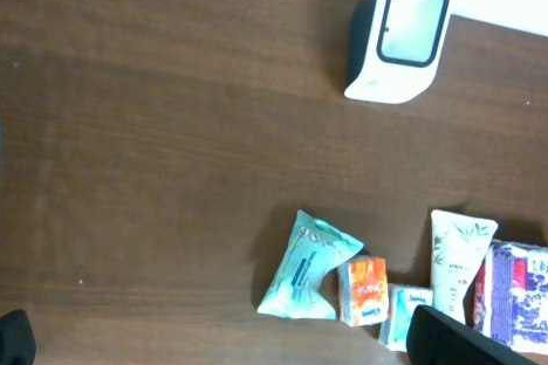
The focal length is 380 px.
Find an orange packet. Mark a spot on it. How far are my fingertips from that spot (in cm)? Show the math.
Where the fingertips would meet: at (220, 329), depth ≈ 9.5 cm
Orange packet: at (364, 293), depth ≈ 43.8 cm
Ahead = object depth - fingertip depth = 43.8 - 9.5 = 34.3 cm
Right of the fingertips ≈ 16.3 cm
Down from the fingertips ≈ 7.9 cm
Distance = √(ahead² + right² + down²) = √(34.3² + 16.3² + 7.9²) = 38.8 cm
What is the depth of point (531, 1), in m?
0.468
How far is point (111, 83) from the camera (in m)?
0.421
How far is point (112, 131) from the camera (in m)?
0.418
